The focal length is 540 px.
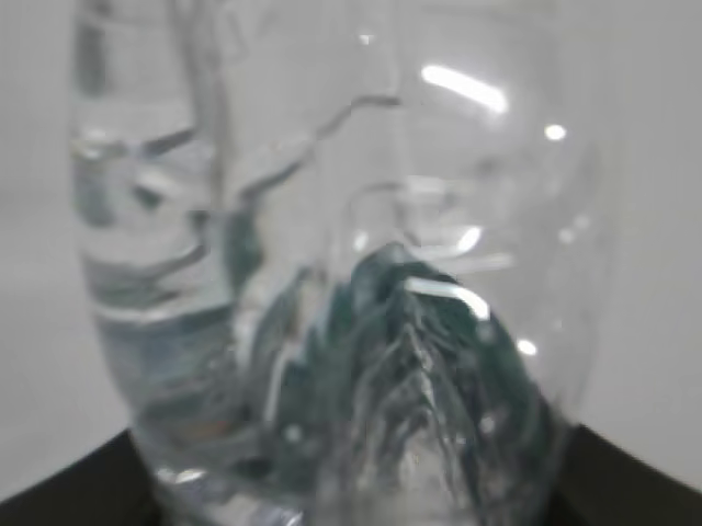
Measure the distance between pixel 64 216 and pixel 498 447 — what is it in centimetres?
22.6

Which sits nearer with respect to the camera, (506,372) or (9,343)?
(506,372)

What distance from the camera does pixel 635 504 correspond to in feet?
0.20

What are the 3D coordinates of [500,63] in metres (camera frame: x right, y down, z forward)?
(0.091, -0.112, 0.336)

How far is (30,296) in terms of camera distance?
0.23 meters

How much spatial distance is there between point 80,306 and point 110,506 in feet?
0.71

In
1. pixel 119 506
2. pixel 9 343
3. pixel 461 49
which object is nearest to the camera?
pixel 119 506

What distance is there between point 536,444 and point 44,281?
0.742 feet

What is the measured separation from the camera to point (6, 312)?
0.22 m

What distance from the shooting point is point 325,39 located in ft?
1.10

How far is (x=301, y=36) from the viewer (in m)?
0.33

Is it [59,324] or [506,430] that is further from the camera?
[59,324]

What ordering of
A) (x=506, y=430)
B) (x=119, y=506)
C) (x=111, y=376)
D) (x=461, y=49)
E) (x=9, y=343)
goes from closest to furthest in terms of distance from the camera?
1. (x=119, y=506)
2. (x=506, y=430)
3. (x=9, y=343)
4. (x=111, y=376)
5. (x=461, y=49)

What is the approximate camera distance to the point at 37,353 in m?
0.23

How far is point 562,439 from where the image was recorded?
78 mm

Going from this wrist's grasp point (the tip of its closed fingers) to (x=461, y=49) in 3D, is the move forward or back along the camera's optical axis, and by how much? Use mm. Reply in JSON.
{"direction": "forward", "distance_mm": 215}

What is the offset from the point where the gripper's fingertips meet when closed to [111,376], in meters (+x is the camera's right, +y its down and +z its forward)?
(-0.119, 0.041, 0.148)

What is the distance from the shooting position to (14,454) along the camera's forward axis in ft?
0.72

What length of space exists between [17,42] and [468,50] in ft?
0.79

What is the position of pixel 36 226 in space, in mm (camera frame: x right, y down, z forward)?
(-136, -7, 233)

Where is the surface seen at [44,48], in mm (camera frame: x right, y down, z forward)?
(-136, -86, 239)

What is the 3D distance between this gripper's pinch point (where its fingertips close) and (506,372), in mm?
37

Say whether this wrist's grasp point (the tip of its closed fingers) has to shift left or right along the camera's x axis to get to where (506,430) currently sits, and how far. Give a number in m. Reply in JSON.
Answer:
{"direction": "right", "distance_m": 0.025}

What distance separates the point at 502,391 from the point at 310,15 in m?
0.30

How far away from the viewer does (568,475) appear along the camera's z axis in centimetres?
6.8

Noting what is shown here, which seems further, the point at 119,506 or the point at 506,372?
the point at 506,372

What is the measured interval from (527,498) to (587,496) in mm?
14
